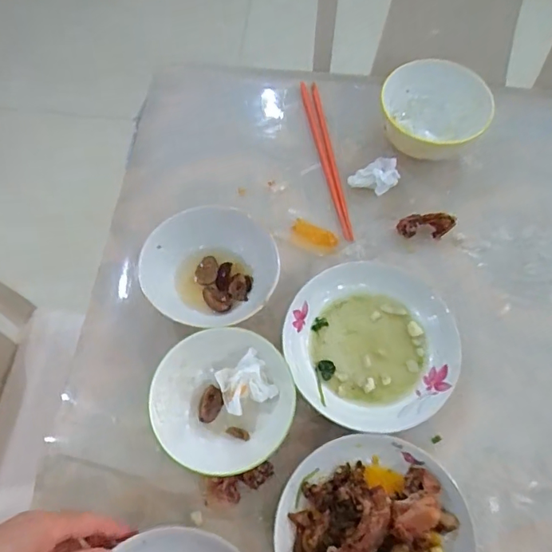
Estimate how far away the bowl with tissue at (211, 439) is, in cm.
46.5
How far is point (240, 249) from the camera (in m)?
0.502
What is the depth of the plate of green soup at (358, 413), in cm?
51.0
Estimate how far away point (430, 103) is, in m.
0.565
